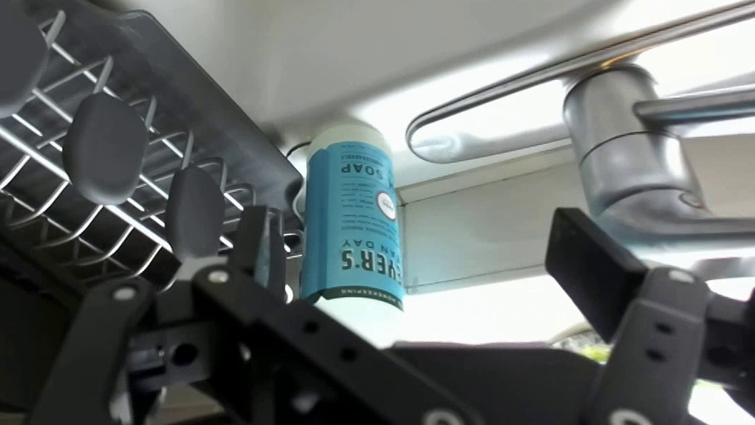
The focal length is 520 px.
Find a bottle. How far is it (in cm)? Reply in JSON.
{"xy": [352, 254], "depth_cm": 29.6}
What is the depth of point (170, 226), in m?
0.257
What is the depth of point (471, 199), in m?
0.395
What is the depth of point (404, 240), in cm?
40.6
